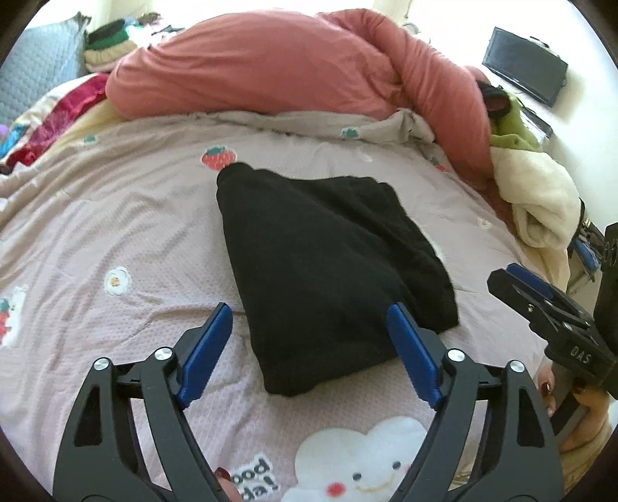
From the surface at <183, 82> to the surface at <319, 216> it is 0.404 metres.
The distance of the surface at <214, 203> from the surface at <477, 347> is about 0.367 metres.
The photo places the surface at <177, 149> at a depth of 0.343 metres.
